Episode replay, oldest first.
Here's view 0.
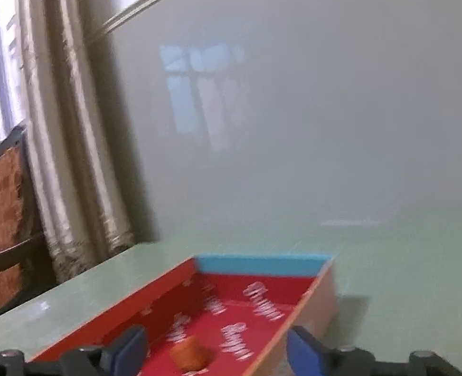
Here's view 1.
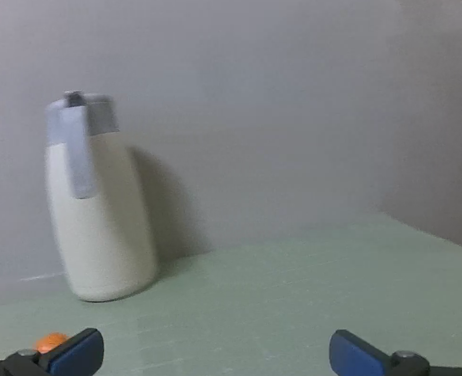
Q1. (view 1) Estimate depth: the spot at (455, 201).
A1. about 70.6 centimeters

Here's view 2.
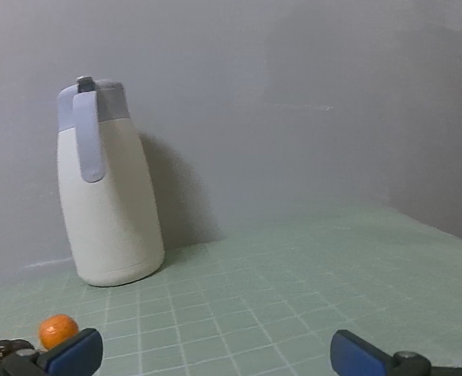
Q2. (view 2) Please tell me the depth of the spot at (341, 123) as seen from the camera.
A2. about 60.2 centimeters

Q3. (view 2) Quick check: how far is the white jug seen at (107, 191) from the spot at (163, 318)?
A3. about 16.5 centimeters

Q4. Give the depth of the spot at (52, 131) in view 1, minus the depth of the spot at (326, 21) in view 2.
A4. -18.0 centimeters

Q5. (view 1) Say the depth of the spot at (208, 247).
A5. about 56.5 centimeters

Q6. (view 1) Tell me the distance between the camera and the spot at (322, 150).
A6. about 60.4 centimeters

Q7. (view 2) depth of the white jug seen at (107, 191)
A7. about 40.2 centimeters

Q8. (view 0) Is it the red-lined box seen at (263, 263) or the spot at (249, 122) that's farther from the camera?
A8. the spot at (249, 122)

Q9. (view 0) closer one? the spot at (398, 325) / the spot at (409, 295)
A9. the spot at (398, 325)

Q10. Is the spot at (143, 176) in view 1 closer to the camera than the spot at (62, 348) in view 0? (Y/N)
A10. N

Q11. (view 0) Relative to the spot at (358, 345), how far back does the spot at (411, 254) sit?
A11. about 15.1 centimeters

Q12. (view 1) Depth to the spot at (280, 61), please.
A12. about 57.5 centimeters

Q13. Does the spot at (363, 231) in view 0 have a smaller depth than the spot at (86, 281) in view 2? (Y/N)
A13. N

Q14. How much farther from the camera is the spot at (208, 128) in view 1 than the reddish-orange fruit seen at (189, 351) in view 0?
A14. 28.4 centimeters

